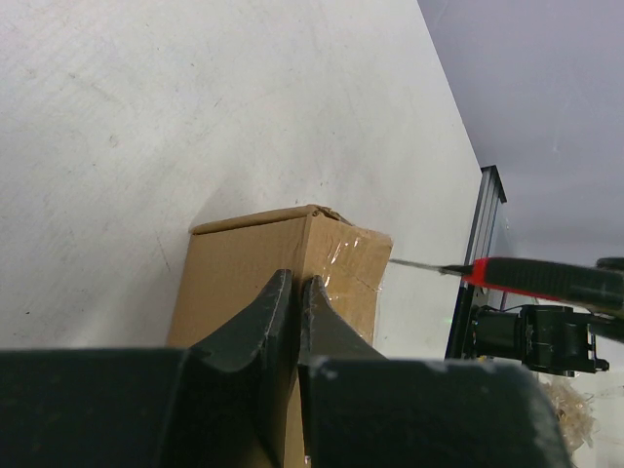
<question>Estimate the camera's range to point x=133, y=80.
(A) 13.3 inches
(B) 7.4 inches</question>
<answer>B</answer>
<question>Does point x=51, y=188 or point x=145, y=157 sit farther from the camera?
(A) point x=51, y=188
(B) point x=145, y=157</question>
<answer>B</answer>
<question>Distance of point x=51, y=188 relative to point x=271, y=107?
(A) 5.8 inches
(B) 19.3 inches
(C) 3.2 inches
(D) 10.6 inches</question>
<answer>A</answer>
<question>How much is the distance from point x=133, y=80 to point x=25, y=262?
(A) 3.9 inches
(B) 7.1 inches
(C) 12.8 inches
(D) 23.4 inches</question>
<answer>A</answer>
